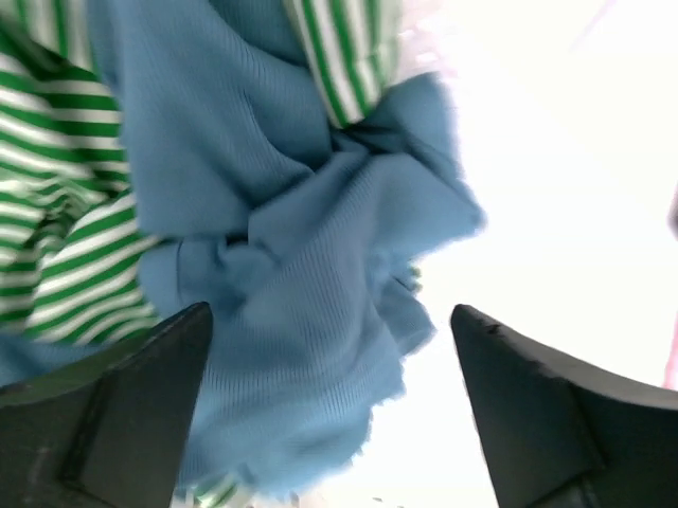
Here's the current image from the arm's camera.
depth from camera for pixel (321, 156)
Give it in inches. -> 6.4 in
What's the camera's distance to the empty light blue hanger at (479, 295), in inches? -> not in frame
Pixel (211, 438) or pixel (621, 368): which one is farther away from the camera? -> pixel (621, 368)
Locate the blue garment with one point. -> (307, 265)
